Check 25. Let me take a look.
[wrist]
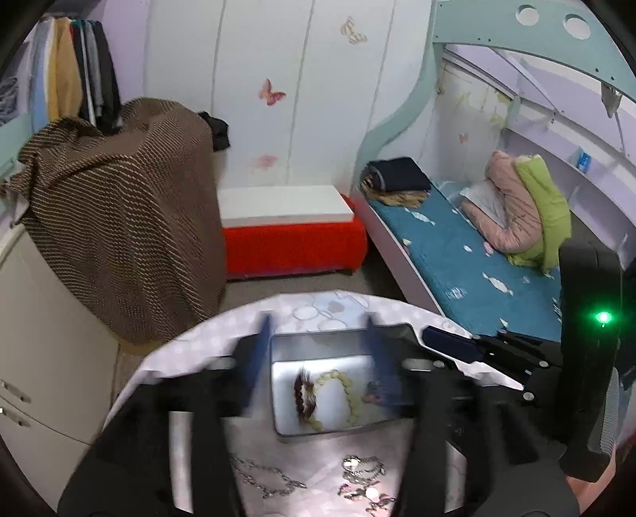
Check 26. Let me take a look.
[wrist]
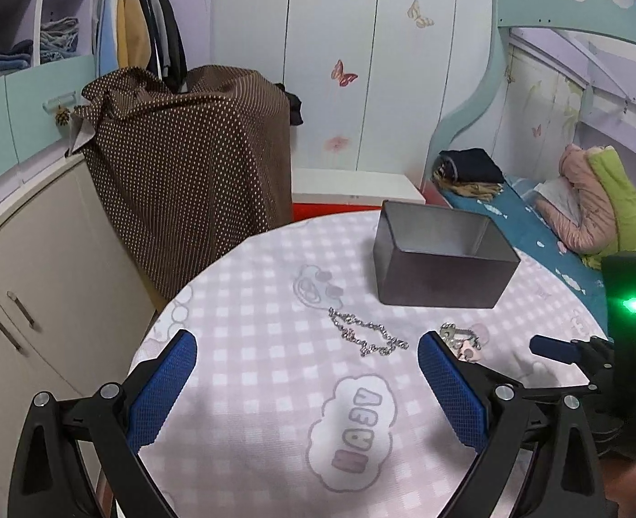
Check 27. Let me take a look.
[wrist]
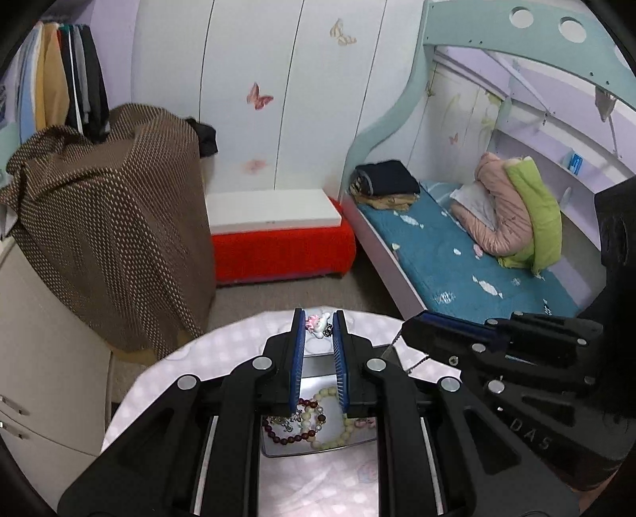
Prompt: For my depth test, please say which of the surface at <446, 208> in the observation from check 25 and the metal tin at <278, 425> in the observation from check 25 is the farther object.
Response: surface at <446, 208> in the observation from check 25

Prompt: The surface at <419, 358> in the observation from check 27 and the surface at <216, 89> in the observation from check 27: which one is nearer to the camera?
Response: surface at <419, 358> in the observation from check 27

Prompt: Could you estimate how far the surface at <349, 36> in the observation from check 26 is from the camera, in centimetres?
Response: 95.1

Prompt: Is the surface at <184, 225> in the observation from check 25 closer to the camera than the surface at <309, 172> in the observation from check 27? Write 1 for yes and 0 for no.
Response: 1

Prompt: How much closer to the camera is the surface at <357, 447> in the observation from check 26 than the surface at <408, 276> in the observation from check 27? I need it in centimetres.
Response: 70.6

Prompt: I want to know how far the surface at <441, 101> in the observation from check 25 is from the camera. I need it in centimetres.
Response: 107.9

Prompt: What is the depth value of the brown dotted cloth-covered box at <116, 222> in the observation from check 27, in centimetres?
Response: 35.8

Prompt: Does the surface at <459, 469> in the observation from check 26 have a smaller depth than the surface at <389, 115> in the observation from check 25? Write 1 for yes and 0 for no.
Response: 1

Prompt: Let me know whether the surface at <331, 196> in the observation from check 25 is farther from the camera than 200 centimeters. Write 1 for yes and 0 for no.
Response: 0

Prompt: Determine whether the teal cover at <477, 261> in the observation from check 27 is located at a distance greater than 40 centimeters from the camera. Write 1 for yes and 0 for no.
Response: 1

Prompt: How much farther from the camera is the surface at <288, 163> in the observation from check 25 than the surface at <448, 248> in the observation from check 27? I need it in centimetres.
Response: 17.8

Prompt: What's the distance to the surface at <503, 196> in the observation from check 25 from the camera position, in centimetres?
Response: 99.4

